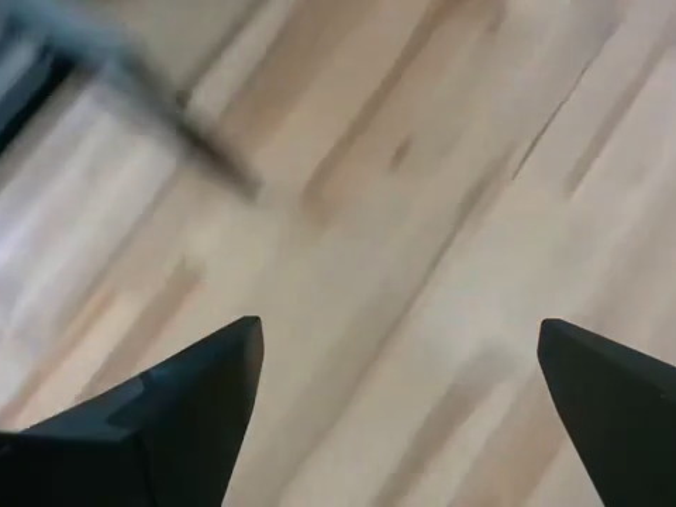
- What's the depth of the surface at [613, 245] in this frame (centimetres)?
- 32.9 cm.
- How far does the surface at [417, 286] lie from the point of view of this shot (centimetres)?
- 33.8 cm.
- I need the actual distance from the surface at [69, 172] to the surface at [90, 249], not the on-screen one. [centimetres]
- 7.0 cm.
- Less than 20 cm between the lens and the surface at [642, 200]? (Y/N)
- N.
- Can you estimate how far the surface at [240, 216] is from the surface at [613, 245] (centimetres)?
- 28.5 cm.
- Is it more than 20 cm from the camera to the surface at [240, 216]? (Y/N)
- Y.
